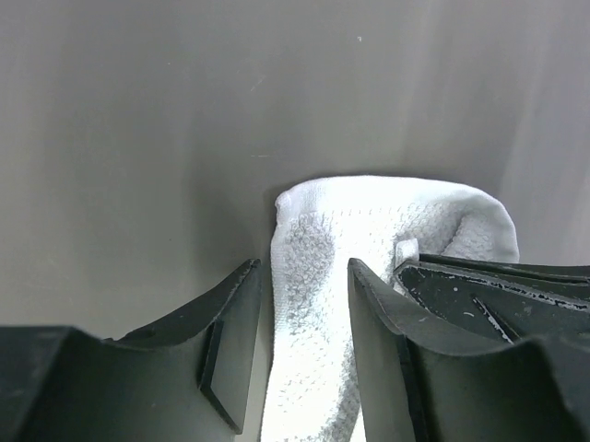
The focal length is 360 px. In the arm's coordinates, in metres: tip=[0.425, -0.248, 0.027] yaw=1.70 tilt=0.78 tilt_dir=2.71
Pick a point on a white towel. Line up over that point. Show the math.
White towel: pixel (333, 220)
Spot straight below the gripper: (294, 262)
Offset right in the image ≈ 0.018 m
Offset up in the image ≈ 0.017 m
Image right, in the arm's axes = (cos(yaw), sin(yaw)) = (cos(1.70), sin(1.70)) = (-0.129, 0.992)
Image up, in the arm's axes = (-sin(yaw), cos(yaw)) = (-0.992, -0.129)
Move = offset right * image right + offset up * image up = 0.018 * (-0.129, 0.992) + 0.017 * (-0.992, -0.129) = (-0.019, 0.016) m
Target = tip + move = (0.425, -0.248) + (-0.019, 0.016) = (0.406, -0.232) m
Distance to move = sqrt((-0.019)^2 + 0.016^2) = 0.025 m
Lined up to begin with (within 0.02 m)? 0.025 >= 0.02, so no
